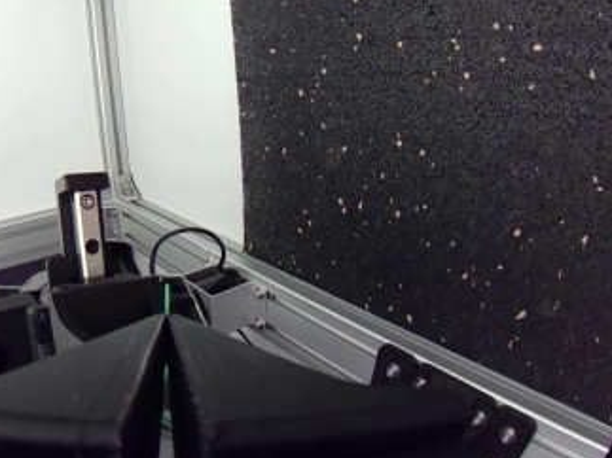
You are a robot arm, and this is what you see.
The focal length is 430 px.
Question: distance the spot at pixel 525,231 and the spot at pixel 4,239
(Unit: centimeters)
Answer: 71.7cm

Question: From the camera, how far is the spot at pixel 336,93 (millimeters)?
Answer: 363mm

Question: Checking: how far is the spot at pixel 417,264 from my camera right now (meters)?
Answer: 0.352m

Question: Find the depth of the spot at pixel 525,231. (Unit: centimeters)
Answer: 27.9cm

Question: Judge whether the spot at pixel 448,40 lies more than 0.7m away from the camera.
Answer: nope

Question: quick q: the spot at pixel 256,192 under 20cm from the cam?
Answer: nope

